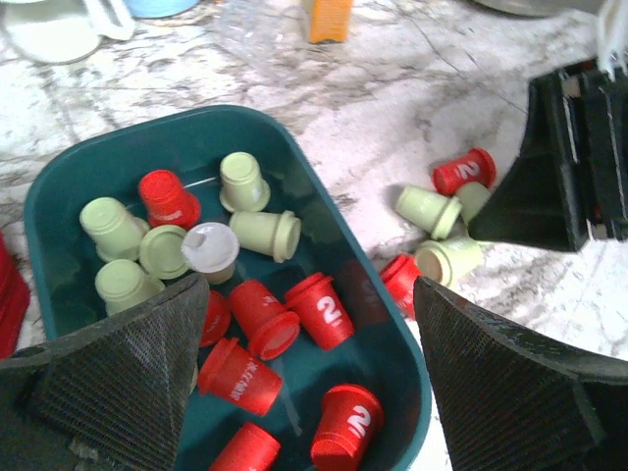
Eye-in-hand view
Looking at the point at (165, 336) and the point at (517, 424), the camera sits closer to the point at (517, 424).
Checking the point at (545, 384) against the point at (189, 45), the farther from the camera turns out to be the point at (189, 45).
In this image, the depth of the point at (163, 245) is roughly two hundred sixty-one millimetres.
Between the point at (571, 435) and the point at (530, 88), the one that comes first in depth is the point at (571, 435).
From the point at (571, 435) to the point at (517, 424) it is fifteen millimetres.
